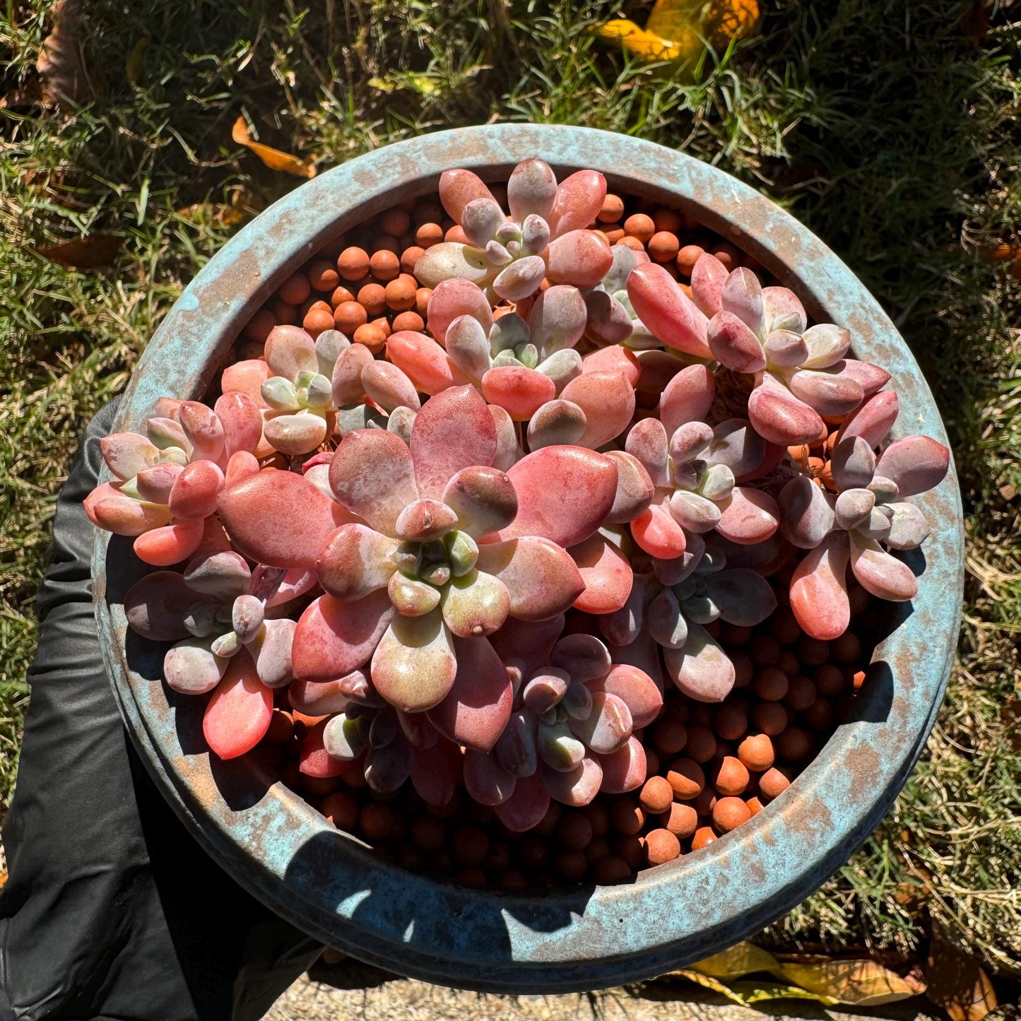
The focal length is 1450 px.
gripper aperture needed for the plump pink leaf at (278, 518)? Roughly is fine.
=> 2 centimeters
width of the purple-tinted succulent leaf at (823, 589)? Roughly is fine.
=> 1 centimeter
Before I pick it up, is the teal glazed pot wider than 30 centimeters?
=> no
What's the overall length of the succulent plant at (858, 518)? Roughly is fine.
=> 5 centimeters
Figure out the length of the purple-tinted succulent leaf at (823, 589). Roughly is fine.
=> 2 centimeters
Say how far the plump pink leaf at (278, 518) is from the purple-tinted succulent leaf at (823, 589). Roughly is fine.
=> 11 centimeters
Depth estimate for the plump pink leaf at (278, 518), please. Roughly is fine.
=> 25 centimeters
